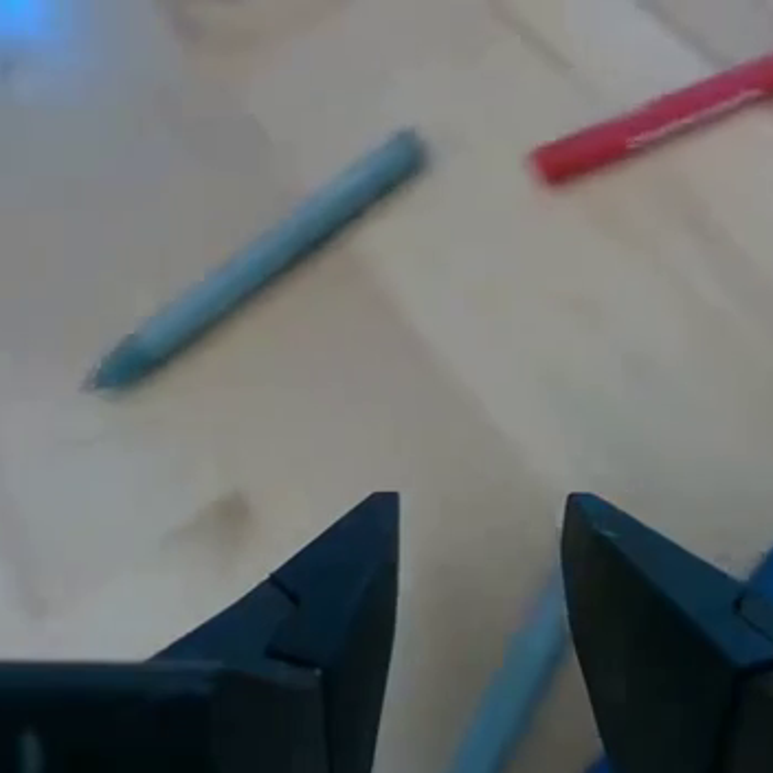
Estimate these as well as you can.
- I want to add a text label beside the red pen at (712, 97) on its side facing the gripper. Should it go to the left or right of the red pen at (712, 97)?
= left
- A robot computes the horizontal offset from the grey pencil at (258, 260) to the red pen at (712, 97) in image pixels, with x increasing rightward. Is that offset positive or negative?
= positive
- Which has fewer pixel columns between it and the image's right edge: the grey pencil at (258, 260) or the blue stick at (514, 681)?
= the blue stick
